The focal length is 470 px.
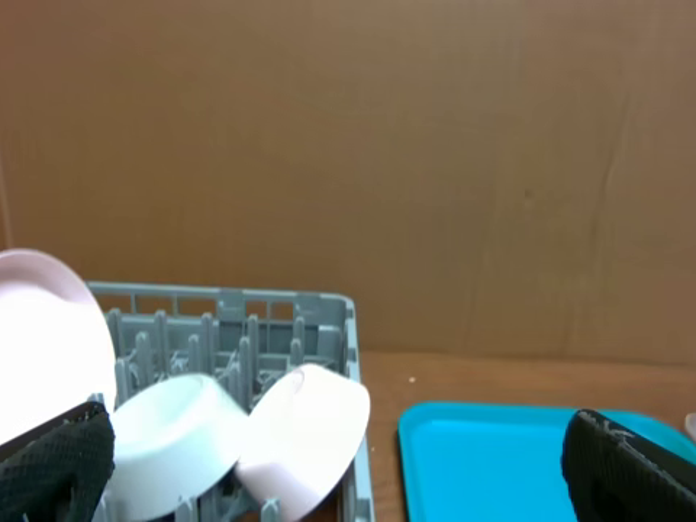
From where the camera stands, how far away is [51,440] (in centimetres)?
7.6

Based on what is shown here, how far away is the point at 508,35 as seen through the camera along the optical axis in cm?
54.3

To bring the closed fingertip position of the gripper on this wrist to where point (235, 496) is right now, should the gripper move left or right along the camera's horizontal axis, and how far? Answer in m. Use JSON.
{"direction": "left", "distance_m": 0.088}

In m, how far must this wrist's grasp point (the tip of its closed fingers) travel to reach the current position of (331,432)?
0.24

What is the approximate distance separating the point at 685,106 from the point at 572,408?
386 mm

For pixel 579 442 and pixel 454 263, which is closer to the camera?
pixel 579 442

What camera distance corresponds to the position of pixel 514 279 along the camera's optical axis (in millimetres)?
640

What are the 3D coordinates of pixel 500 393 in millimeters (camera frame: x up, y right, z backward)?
(-164, 188, -582)

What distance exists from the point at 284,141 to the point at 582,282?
0.44m

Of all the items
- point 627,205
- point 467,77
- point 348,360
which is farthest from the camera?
point 627,205

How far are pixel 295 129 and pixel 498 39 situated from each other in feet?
0.85

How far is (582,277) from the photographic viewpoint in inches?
25.15

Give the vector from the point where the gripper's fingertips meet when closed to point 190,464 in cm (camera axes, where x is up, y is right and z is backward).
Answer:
(-10.2, -10.3, -21.7)

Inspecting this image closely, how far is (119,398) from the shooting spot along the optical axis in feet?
1.39

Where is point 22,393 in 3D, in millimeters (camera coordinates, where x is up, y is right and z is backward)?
(-102, -250, -354)

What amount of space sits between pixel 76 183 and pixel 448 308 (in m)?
0.53

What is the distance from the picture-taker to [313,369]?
1.197 ft

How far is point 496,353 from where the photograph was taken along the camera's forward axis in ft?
2.22

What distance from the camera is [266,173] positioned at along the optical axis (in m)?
0.60

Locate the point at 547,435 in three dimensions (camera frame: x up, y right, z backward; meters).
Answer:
(-0.188, 0.214, -0.506)

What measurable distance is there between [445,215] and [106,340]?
0.42m

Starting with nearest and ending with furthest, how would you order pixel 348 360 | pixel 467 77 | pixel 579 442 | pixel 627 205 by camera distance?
pixel 579 442 < pixel 348 360 < pixel 467 77 < pixel 627 205

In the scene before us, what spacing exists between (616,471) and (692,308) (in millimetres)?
717

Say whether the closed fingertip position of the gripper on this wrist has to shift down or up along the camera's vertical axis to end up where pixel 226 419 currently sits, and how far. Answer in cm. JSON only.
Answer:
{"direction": "down", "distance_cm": 8.1}

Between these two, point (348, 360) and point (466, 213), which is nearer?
point (348, 360)

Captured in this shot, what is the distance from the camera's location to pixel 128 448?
311 mm

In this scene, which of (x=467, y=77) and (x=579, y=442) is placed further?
(x=467, y=77)
